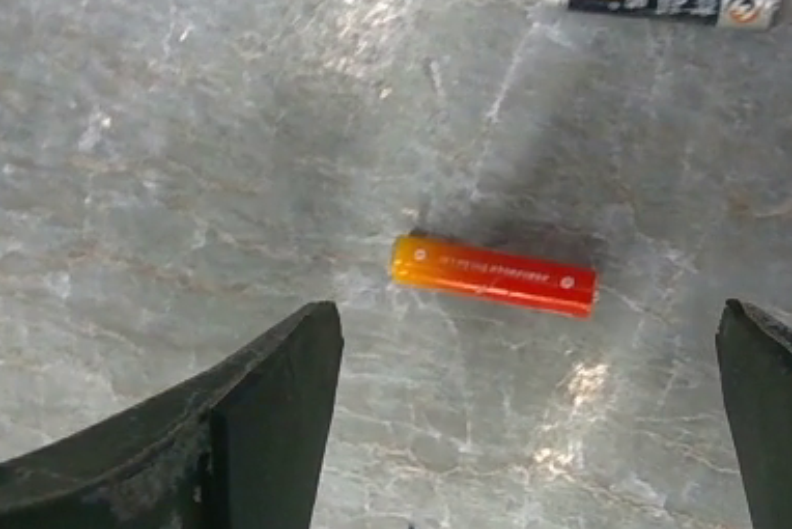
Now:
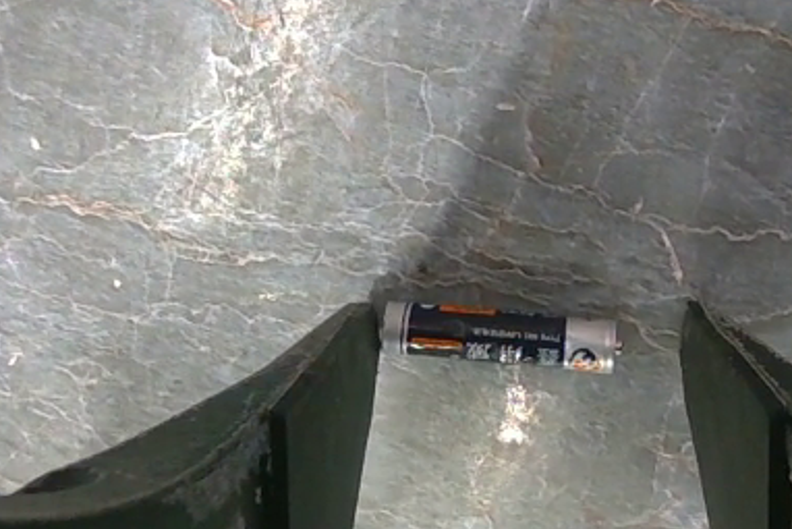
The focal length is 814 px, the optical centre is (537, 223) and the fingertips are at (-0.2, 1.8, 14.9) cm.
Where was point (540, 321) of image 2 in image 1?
out of view
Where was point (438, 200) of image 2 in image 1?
out of view
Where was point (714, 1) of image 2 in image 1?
out of view
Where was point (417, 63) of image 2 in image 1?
out of view
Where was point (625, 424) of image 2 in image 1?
[772, 102]
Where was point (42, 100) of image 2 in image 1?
out of view
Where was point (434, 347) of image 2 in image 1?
out of view
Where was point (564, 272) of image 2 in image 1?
out of view
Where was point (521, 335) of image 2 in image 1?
out of view
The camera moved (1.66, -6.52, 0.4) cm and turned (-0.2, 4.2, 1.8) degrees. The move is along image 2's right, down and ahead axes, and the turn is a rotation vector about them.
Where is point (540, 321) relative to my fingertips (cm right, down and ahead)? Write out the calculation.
Same point in image 1: out of view, so can't triangulate
Depth ≈ 14.7 cm
Right of the camera = (x - centre x) × depth / focal length = (540 - 537) × 14.7 / 814 = 0.1 cm
Down from the camera = (y - centre y) × depth / focal length = (321 - 223) × 14.7 / 814 = 1.8 cm
From the fingertips = (right, down, depth) - fingertips = (0.1, 1.8, 14.7) - (-0.2, 1.8, 14.9) = (0.3, 0.0, -0.2) cm
Between the fingers? yes
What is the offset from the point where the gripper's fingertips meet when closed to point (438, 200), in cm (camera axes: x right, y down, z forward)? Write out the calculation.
Same point in image 1: out of view, so can't triangulate
Depth ≈ 14.8 cm
Right of the camera = (x - centre x) × depth / focal length = (438 - 537) × 14.8 / 814 = -1.8 cm
Down from the camera = (y - centre y) × depth / focal length = (200 - 223) × 14.8 / 814 = -0.4 cm
From the fingertips = (right, down, depth) - fingertips = (-1.8, -0.4, 14.8) - (-0.2, 1.8, 14.9) = (-1.6, -2.2, -0.1) cm
Between the fingers? no
